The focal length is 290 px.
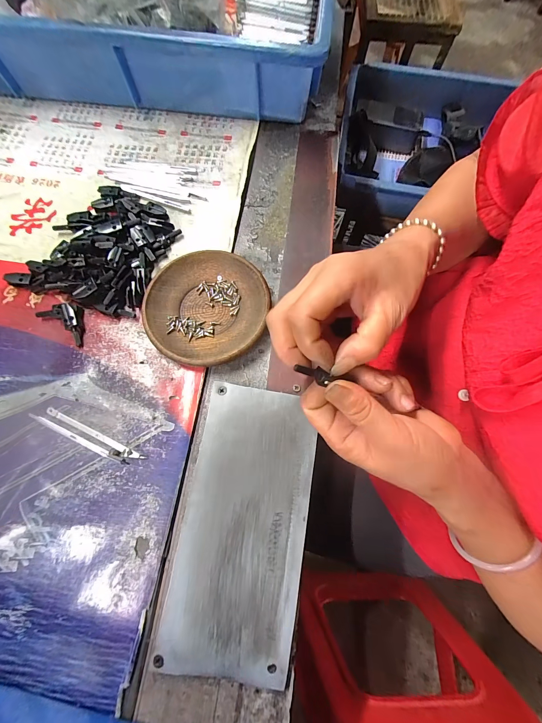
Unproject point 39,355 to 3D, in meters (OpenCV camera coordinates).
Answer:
(-0.216, -0.005, 0.271)

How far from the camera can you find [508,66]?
1.361 metres

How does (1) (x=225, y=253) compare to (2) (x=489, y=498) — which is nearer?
(2) (x=489, y=498)

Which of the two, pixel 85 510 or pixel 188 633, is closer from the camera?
pixel 188 633

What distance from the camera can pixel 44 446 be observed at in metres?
0.245

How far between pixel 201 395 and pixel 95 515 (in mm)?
124

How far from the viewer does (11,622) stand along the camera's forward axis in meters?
0.211

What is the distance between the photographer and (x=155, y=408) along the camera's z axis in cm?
25.5

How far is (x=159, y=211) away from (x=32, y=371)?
0.660ft

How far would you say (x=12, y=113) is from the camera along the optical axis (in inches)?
14.09

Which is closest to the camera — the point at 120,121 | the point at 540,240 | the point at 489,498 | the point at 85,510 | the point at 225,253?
the point at 540,240

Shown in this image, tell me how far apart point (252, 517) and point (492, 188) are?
1.172ft

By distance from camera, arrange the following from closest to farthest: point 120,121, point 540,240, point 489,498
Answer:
point 540,240 < point 489,498 < point 120,121

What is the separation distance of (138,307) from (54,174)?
209 millimetres

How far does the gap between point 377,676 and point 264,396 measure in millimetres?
825

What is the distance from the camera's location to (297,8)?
0.355 metres

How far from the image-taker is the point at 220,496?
0.227m

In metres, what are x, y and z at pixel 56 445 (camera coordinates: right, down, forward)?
(-0.181, 0.071, 0.246)

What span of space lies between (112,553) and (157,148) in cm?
41.8

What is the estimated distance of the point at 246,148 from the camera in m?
0.340

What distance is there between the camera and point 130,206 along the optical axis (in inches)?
12.16

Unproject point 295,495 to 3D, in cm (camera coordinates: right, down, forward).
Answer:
(1.9, 10.5, 22.9)
